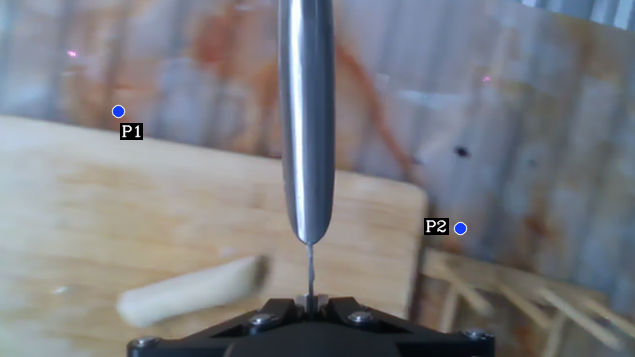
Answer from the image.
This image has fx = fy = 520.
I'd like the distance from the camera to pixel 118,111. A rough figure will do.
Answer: 40 cm
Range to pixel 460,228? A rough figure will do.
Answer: 43 cm
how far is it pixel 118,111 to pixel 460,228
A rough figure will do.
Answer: 29 cm
